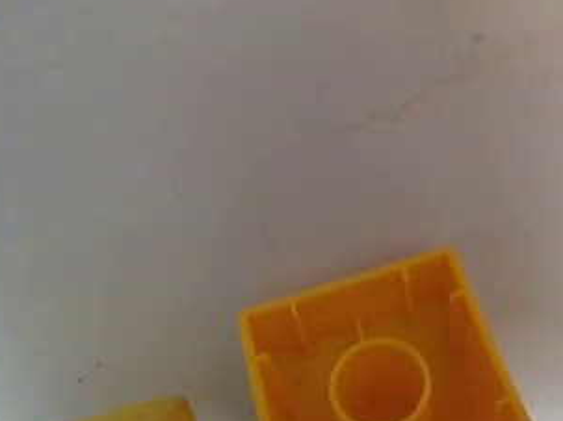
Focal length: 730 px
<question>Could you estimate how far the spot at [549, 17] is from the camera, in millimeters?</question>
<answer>I'd estimate 107 mm.</answer>
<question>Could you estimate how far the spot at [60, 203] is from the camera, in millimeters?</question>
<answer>I'd estimate 110 mm.</answer>
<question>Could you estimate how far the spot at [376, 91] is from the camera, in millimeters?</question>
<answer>I'd estimate 109 mm.</answer>
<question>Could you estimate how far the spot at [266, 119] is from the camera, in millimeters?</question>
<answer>I'd estimate 109 mm.</answer>
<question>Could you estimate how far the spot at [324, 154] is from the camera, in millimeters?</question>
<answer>I'd estimate 110 mm.</answer>
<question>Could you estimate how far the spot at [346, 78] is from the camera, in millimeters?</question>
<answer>I'd estimate 108 mm.</answer>
